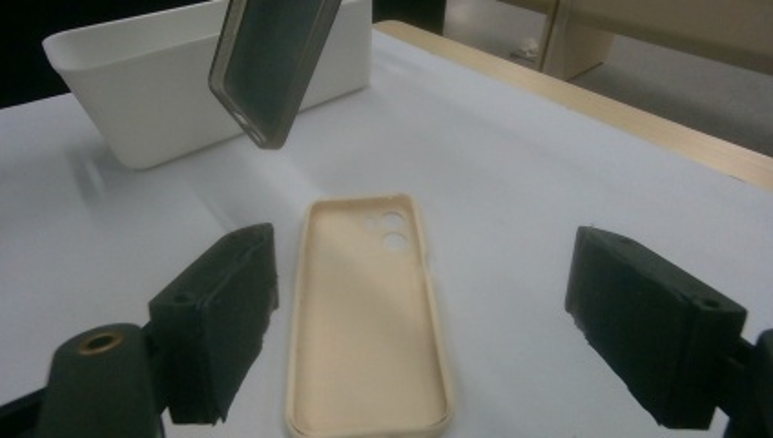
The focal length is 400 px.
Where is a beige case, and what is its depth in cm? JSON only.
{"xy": [369, 382], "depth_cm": 20.4}
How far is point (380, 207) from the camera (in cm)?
30.1
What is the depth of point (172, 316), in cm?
6.4
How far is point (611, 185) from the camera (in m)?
0.32
